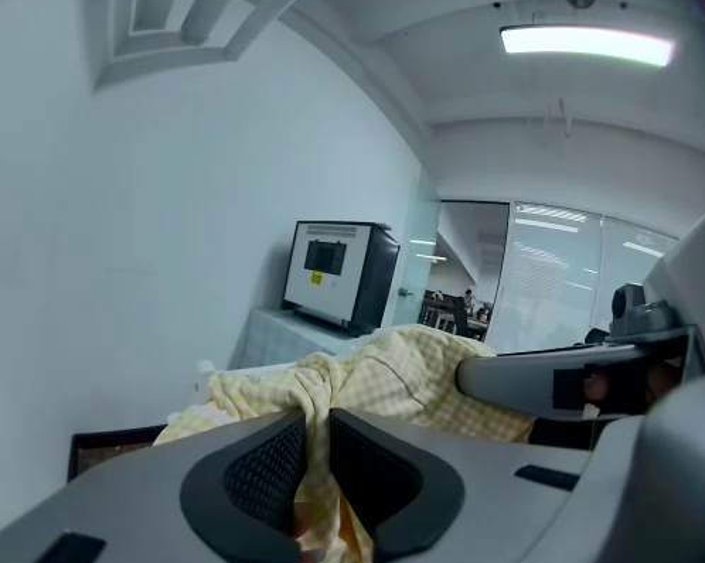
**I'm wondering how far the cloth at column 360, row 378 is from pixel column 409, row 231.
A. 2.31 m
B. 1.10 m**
A

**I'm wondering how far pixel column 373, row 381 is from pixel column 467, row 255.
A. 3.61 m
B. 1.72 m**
A

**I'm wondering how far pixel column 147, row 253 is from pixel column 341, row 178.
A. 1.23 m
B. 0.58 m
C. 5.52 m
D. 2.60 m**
A

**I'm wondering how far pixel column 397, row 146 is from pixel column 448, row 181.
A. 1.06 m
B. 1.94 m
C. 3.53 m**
A

